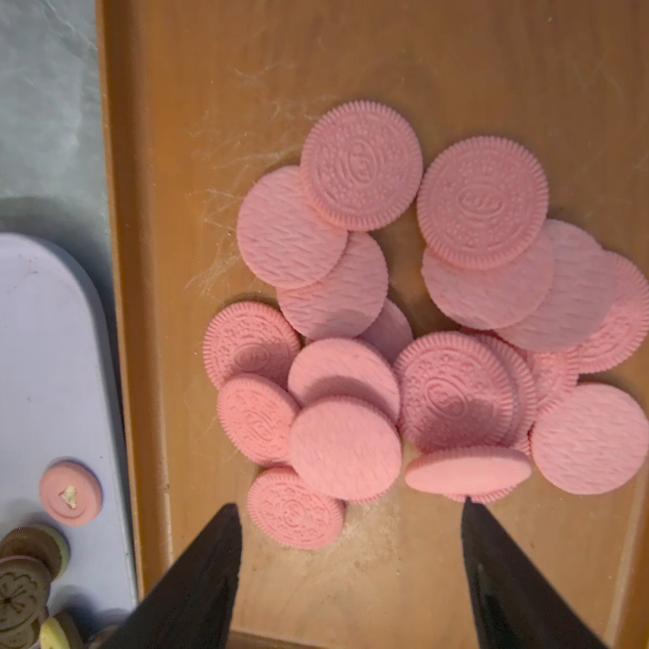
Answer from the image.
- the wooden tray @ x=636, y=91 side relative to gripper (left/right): right
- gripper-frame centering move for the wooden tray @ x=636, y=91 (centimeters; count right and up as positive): (9.4, 9.7)
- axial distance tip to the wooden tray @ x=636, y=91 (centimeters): 7.9
